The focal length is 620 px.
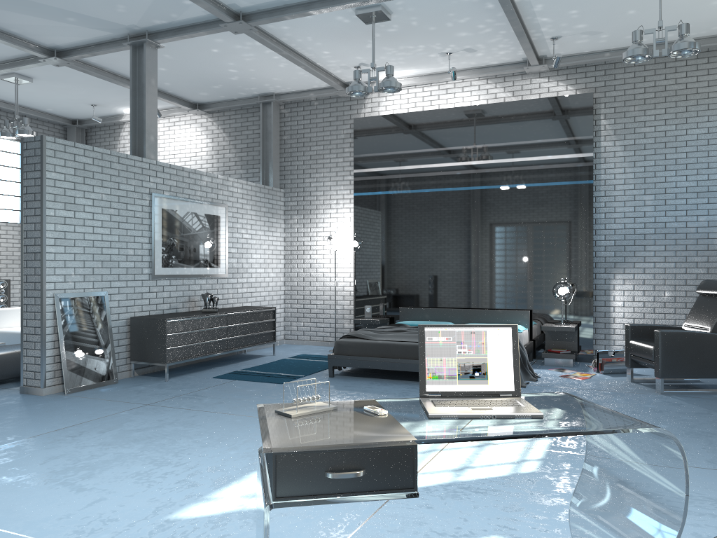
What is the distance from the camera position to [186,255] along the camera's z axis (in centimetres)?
784

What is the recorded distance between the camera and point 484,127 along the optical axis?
8599 mm

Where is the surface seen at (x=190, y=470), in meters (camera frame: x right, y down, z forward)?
(-1.02, 1.22, 3.75)

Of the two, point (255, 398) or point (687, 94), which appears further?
point (687, 94)

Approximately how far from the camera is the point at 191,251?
7.93m

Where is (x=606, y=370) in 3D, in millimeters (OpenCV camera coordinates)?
(2853, 1174, 7156)

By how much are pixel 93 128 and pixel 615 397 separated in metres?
10.3

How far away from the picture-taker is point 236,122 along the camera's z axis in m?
10.4

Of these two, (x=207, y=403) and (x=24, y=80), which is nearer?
(x=207, y=403)

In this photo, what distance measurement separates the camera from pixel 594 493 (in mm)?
2418

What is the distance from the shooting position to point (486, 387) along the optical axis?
7.61 ft

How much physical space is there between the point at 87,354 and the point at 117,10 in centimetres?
367

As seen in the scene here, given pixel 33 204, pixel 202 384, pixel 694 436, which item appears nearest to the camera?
pixel 694 436

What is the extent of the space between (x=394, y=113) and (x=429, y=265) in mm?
2302

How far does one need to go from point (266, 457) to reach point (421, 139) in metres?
7.42

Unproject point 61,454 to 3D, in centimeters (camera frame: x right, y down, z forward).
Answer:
(-195, 122, 408)

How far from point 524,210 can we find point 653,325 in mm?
2400

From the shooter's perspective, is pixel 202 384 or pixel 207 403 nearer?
pixel 207 403

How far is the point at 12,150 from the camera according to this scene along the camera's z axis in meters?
10.9

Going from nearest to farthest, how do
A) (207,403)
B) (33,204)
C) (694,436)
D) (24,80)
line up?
(694,436) → (207,403) → (33,204) → (24,80)

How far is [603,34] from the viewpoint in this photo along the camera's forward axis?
24.2ft

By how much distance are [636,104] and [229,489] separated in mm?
7057

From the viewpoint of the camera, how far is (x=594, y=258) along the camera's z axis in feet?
26.8
